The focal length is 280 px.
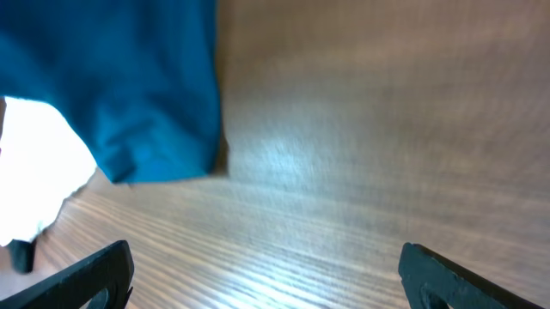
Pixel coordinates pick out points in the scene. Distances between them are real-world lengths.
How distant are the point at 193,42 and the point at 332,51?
141mm

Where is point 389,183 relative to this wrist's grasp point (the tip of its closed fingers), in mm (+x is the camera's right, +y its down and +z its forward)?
(66, -18, 60)

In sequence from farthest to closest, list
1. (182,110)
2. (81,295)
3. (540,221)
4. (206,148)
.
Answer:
(182,110) → (206,148) → (540,221) → (81,295)

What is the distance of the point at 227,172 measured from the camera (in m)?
0.23

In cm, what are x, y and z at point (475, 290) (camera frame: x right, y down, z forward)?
(4.6, 3.1, 6.3)

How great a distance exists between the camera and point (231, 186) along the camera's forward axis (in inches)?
8.78

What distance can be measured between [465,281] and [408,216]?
8.6 cm

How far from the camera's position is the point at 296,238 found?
0.18 meters

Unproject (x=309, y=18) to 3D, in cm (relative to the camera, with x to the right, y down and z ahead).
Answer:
(2.6, -9.6, 19.6)

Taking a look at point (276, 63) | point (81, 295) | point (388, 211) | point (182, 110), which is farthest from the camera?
point (182, 110)

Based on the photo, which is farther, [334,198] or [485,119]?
[334,198]

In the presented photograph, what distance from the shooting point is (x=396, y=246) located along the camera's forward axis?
15.0cm

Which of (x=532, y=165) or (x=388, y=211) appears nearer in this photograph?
(x=532, y=165)

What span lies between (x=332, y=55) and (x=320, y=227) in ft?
0.37

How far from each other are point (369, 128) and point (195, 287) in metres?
0.19

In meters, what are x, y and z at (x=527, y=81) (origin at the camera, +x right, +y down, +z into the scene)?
(0.115, -0.033, 0.125)

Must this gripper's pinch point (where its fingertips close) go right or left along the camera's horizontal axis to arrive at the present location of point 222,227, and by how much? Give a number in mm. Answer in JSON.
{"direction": "left", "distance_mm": 40}

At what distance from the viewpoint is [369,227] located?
159 millimetres

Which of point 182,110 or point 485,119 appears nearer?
point 485,119

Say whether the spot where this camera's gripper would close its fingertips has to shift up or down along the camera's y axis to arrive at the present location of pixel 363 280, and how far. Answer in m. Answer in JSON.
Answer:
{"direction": "down", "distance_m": 0.037}

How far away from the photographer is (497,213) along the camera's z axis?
0.13 m

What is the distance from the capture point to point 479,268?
129mm

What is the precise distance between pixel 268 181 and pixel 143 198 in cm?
16.4

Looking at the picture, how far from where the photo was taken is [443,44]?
5.75 inches

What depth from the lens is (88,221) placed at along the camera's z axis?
1.196 ft

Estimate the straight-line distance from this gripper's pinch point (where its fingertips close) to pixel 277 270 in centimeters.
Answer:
10.7
